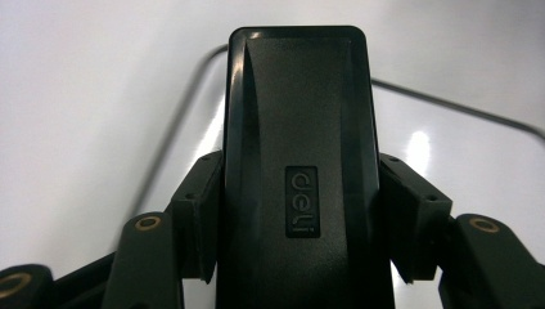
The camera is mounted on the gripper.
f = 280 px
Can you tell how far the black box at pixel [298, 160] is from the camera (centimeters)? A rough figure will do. 8
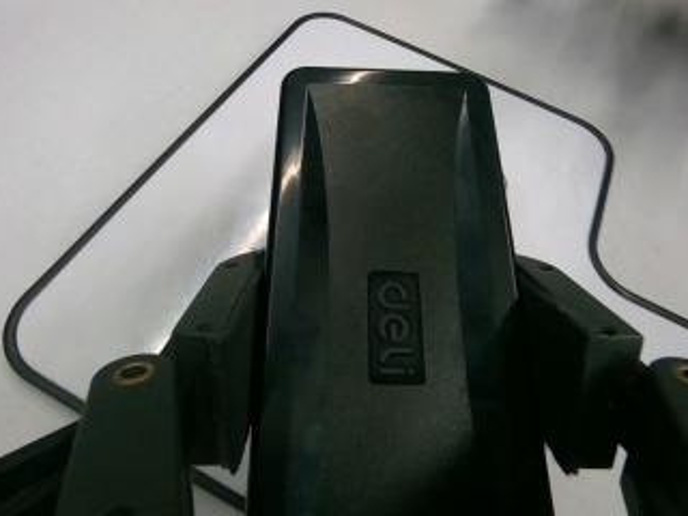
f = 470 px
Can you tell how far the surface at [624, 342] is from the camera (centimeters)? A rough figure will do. 6
